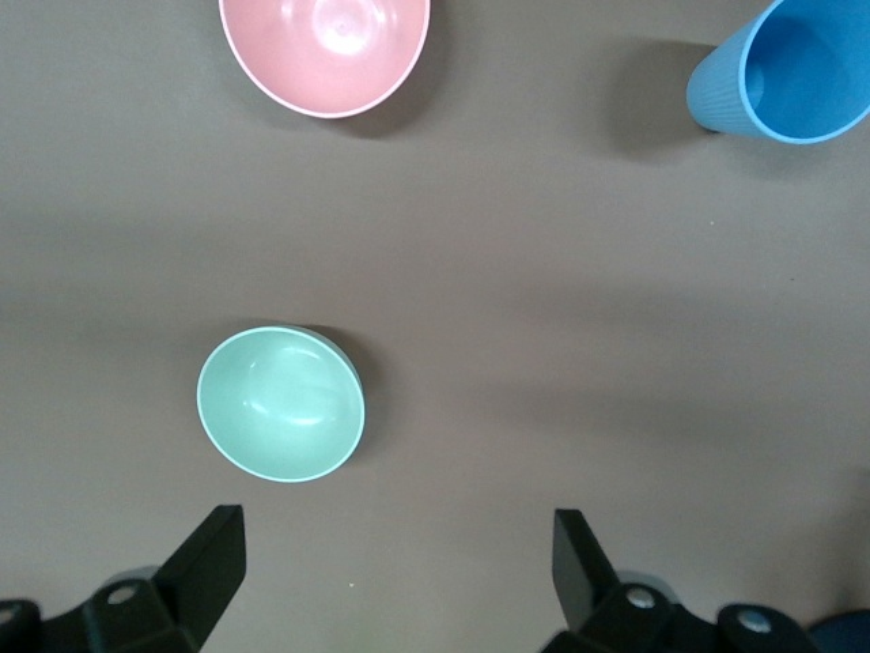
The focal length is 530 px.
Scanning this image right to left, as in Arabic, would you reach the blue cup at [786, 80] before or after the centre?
before
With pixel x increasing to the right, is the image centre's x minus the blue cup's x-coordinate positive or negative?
negative
